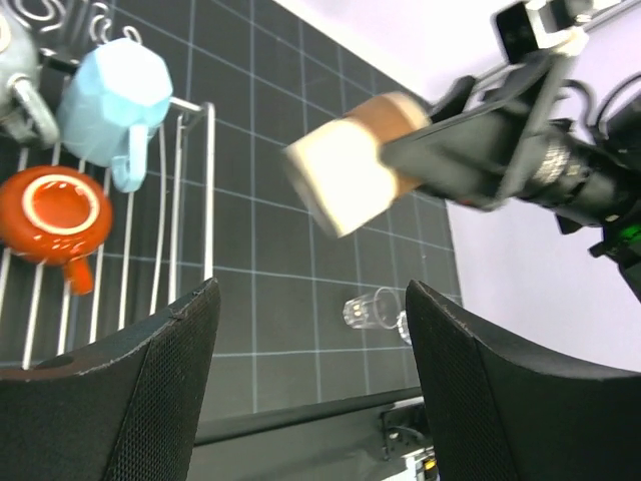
Q: After mirroring the image left-to-right, which would appear higher, the mug near x=116, y=99 or the cup near x=56, y=214?
A: The mug
Q: If this photo were placed immediately to the right of another photo, would the cup near x=56, y=214 be closer to the join than to this photo's outer edge?
A: Yes
Q: Would the cup near x=56, y=214 survive a crop that discards the right half of the image?
A: Yes
